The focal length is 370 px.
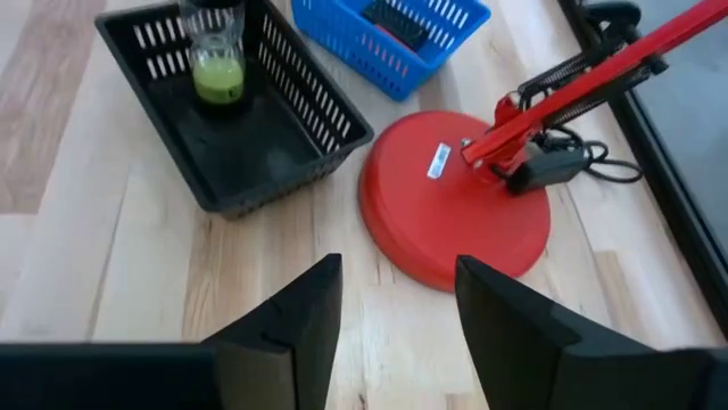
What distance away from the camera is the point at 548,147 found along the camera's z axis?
290 mm

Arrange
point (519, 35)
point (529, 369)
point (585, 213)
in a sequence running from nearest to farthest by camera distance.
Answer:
point (529, 369), point (585, 213), point (519, 35)

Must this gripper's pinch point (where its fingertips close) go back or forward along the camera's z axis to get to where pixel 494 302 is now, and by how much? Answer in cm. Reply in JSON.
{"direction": "back", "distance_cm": 3.0}

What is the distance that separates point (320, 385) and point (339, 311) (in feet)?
0.071

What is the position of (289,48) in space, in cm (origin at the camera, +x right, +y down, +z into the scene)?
(-5.5, -11.5, 26.7)

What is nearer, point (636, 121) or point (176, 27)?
point (176, 27)

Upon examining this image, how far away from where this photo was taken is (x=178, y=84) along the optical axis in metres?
0.281

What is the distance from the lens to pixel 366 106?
31.9 cm

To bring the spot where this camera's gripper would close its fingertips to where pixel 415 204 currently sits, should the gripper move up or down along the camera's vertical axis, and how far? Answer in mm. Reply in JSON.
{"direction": "up", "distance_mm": 20}

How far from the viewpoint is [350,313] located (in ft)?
0.775

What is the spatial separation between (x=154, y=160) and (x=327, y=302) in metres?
0.225

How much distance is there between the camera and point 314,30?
32.5 centimetres

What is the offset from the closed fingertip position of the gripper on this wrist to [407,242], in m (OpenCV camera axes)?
(0.017, 0.004, 0.131)

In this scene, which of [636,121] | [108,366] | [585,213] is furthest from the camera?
[636,121]

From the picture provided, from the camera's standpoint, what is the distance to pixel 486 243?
9.90 inches

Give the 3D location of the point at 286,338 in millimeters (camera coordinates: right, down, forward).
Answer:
(-13, 21, 60)

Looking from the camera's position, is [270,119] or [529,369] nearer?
[529,369]

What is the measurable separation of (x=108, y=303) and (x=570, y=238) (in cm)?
33.1

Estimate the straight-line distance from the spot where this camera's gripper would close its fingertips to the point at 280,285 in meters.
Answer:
0.144

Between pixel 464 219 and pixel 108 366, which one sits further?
pixel 464 219

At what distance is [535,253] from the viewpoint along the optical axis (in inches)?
10.18

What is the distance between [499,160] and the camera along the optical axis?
0.248 m

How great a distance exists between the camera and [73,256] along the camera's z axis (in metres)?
0.213

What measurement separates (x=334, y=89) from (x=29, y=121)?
8.03 inches

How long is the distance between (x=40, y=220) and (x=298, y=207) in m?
0.153

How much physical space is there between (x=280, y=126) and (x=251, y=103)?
3.1 cm

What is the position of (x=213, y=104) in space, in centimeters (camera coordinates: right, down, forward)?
(-11.2, -7.6, 27.3)
